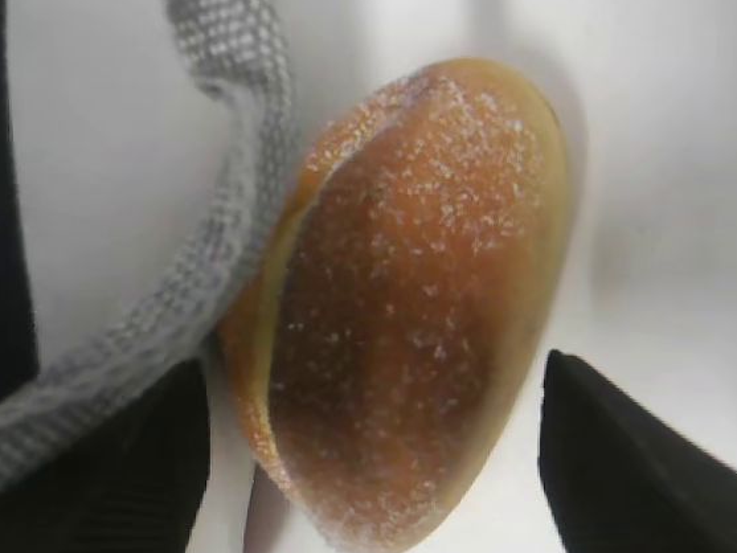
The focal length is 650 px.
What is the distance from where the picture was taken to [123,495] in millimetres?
85

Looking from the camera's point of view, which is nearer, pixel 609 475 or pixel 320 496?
pixel 609 475

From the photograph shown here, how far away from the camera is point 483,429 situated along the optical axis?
0.403 ft

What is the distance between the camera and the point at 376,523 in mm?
124

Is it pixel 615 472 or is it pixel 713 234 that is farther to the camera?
pixel 713 234

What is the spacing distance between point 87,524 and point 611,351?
119 mm

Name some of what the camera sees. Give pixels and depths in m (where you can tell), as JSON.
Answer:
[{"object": "grey strap", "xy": [217, 225]}, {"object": "bread", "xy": [402, 303], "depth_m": 0.110}]

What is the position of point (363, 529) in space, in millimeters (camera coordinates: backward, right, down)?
(-127, -1, 49)

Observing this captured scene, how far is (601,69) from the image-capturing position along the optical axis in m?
0.150

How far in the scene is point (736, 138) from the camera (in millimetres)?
135

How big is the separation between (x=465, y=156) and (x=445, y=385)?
0.134 feet

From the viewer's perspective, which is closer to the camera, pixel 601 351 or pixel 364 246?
pixel 364 246

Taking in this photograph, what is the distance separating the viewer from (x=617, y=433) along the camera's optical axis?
89 millimetres

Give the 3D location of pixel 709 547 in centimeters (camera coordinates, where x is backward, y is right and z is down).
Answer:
(-6.5, 3.4, 2.7)

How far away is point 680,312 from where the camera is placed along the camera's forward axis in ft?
0.472

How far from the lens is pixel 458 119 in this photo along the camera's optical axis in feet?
0.392

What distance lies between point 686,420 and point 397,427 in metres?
0.073

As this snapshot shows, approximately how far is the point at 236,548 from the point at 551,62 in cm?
18.0
